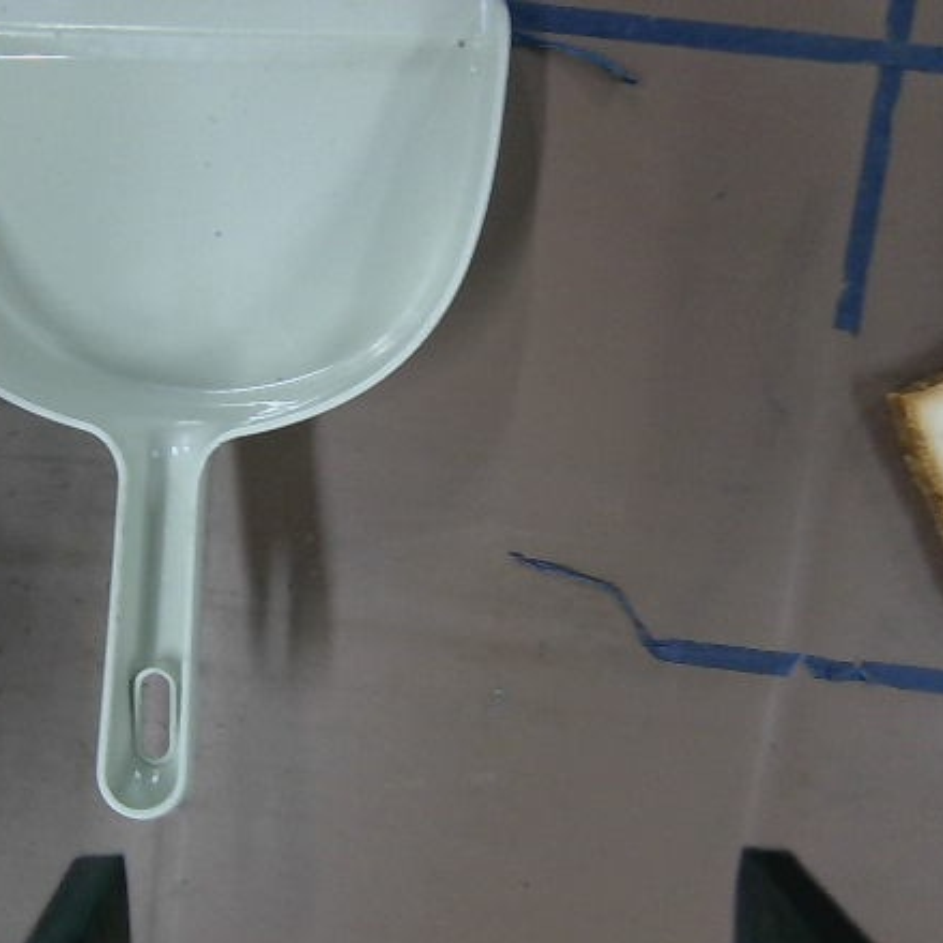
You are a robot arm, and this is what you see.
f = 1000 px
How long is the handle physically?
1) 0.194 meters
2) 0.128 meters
2)

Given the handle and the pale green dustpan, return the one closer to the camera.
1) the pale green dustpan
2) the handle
2)

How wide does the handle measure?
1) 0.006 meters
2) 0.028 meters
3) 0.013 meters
2)

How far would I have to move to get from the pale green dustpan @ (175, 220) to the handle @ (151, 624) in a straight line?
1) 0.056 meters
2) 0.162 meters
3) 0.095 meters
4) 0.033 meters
2)

